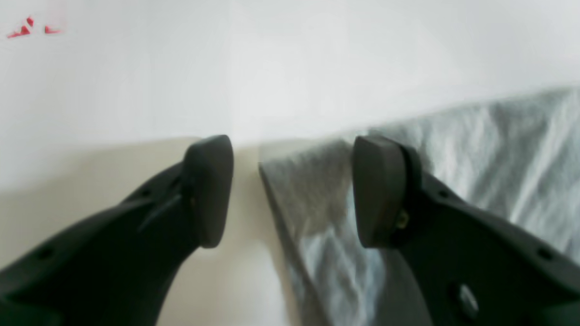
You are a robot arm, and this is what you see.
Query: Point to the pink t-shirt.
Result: not visible
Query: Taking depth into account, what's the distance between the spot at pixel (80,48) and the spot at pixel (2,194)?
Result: 0.066m
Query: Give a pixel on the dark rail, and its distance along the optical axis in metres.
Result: not in the image
